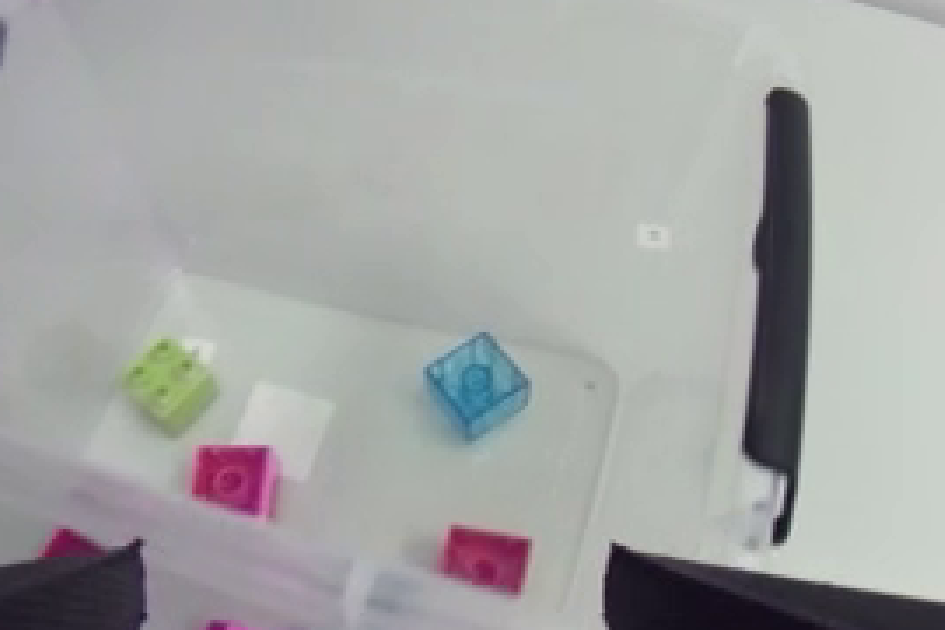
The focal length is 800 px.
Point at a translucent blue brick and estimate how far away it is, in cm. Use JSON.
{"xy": [481, 386], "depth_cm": 32.3}
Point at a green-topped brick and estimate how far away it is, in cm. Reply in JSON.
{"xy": [173, 386], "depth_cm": 34.5}
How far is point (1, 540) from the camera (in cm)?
33.9
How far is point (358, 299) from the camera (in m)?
0.371
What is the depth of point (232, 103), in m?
0.294
